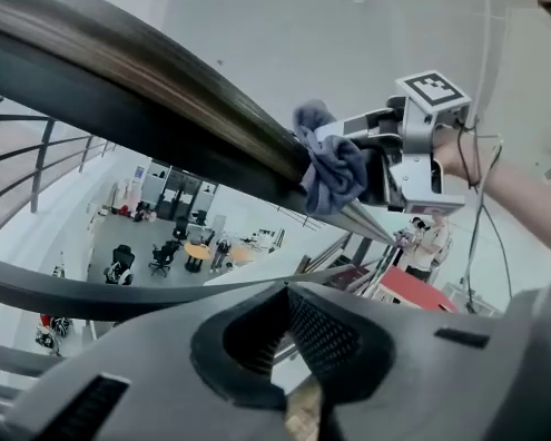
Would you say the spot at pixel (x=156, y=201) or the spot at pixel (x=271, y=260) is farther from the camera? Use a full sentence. Of the spot at pixel (x=156, y=201) and the spot at pixel (x=271, y=260), the more distant from the viewpoint is the spot at pixel (x=156, y=201).
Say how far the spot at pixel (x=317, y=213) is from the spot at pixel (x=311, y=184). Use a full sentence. The direct distance between the spot at pixel (x=317, y=213) and the spot at pixel (x=311, y=184) works out to 4.1 cm.
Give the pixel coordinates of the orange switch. I can't tell, because I don't see any orange switch.
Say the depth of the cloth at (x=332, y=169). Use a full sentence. The distance between the camera and the cloth at (x=332, y=169) comes out to 18.0 cm.
